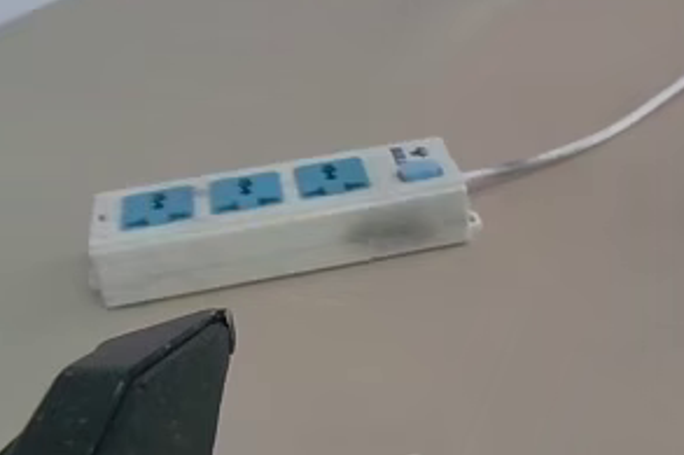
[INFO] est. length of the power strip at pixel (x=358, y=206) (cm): 16.3
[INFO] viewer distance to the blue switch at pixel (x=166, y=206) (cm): 40.7
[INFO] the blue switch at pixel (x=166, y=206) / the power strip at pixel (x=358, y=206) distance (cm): 8.6
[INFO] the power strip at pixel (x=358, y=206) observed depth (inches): 15.8
